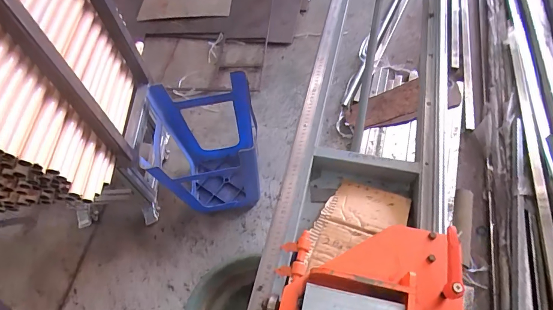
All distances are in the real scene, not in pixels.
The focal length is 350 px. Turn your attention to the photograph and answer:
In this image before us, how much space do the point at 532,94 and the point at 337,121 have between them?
0.753 m

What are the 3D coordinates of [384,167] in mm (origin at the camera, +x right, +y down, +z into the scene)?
(211, 24, 683)

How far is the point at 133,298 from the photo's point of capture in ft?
3.892

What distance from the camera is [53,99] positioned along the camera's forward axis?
78.2 centimetres

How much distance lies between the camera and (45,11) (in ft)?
3.044

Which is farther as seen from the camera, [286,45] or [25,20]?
[286,45]

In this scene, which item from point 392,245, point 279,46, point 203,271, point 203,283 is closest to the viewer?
point 392,245

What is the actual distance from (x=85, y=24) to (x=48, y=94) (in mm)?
285

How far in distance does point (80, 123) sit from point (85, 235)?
2.012ft

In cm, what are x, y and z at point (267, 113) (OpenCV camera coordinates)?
(-4.3, -19.2, 160.0)

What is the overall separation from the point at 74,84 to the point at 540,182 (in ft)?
4.640

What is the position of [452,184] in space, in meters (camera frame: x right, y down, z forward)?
(0.649, 0.107, 1.283)

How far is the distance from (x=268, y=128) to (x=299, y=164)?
35.30 inches

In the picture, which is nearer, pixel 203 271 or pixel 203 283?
pixel 203 283

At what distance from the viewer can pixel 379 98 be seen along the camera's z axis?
151.6cm

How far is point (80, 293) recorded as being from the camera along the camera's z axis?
3.982 ft

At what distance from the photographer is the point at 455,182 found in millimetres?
1291

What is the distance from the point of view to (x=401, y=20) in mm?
1718

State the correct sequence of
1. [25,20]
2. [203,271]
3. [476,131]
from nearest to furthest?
[25,20] → [203,271] → [476,131]

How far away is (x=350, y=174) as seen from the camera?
0.728 meters

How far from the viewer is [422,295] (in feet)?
1.617

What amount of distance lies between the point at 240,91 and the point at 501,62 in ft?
3.828

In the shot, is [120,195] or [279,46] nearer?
[120,195]
